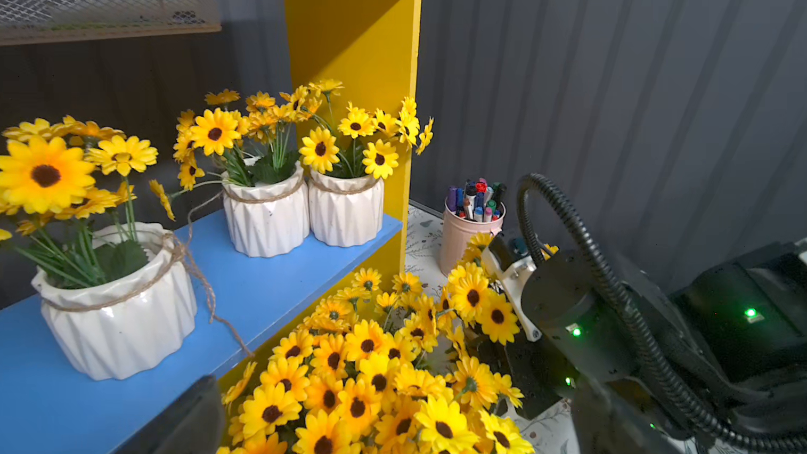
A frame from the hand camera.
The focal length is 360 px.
Scanning the photo from its left edge to its right, does the centre come before or after the blue board seen at (24, 423)? -> After
Pushed sideways the long way to the frame's border, which border does the floor pot seen at (265, 210) hit, left or right? -> Right
Moving the floor pot seen at (265, 210) away from the photo's centre by pushing: which side is the pusher on, right or left? -> Right
For a grab at the centre of this view, which way would the grab be too far relative to the sunflower pot seen at (116, 339), right or left? -> Right
